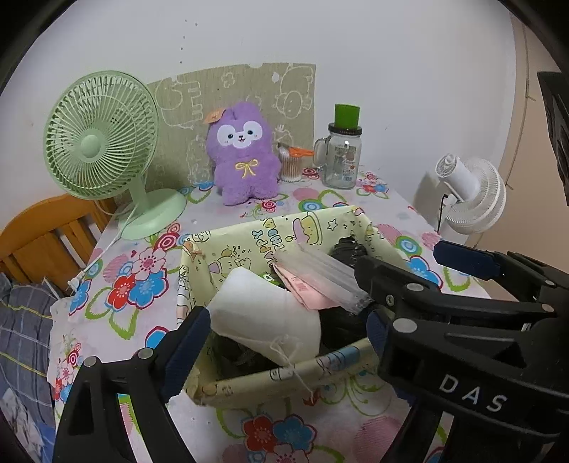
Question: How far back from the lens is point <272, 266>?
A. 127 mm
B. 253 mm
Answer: B

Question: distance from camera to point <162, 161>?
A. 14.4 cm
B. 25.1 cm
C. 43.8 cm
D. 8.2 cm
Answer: C

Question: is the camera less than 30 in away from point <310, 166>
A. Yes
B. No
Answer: A

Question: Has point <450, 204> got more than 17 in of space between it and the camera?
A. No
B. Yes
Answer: B

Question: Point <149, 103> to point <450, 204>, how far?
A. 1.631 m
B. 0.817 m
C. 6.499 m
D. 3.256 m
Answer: B

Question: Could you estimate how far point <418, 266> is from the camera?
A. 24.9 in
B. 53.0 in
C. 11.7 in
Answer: C

